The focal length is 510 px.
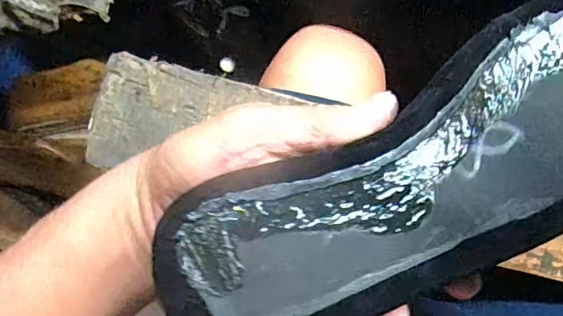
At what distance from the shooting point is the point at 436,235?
0.703 feet

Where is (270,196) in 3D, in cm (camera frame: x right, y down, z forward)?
(-0.4, 1.6, 21.0)

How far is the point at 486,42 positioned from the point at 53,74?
1.993ft

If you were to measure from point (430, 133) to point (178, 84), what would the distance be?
231mm

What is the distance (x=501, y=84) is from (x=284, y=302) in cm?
14.0

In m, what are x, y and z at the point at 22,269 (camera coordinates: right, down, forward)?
(-0.121, 0.053, 0.257)

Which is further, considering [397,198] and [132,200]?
[132,200]

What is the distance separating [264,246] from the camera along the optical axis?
20.7cm

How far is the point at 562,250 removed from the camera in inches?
14.89

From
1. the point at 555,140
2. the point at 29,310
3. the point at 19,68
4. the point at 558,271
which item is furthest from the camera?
the point at 19,68

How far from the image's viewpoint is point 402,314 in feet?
0.727

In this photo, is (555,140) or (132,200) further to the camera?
(132,200)

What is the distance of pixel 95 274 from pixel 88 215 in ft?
0.095

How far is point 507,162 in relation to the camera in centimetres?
22.5

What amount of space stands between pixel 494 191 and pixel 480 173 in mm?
10

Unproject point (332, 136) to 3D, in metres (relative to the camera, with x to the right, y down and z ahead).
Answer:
(0.023, -0.010, 0.230)

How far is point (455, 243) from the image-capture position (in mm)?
215

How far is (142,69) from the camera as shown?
0.404 m

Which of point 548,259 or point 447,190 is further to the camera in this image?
point 548,259

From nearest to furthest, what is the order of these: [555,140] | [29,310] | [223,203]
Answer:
1. [223,203]
2. [555,140]
3. [29,310]

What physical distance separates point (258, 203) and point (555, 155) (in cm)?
14.0

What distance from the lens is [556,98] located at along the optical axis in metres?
0.234

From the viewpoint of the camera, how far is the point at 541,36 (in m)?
0.236
